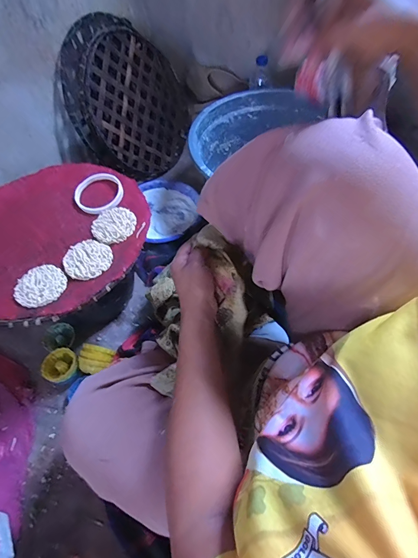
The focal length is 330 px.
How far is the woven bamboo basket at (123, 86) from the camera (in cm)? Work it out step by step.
Edge pixels: (81, 16), (164, 174)
Real size ≈ 48.3 cm
Size in pixels = √((164 − 81)² + (174 − 16)²) = 178 px
Distance = focal length × real size / size in pixels = 330 × 48.3 / 178 = 89.5 cm
